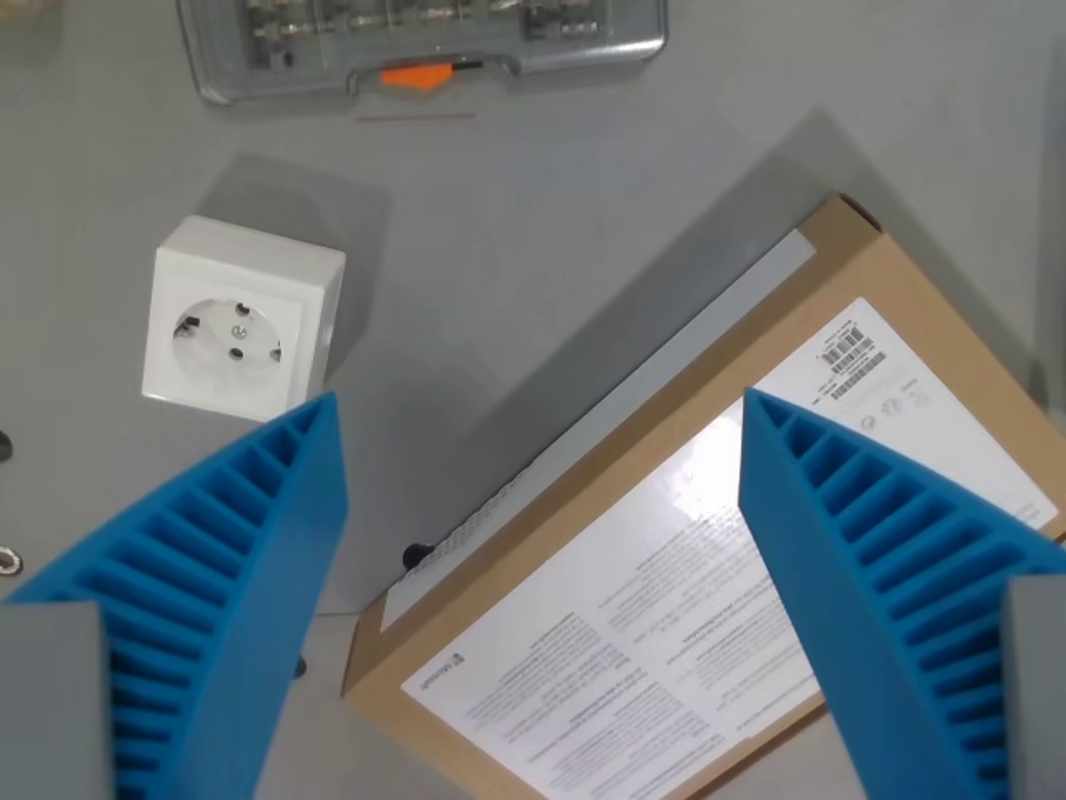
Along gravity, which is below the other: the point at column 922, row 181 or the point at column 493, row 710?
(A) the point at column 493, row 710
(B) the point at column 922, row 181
(B)
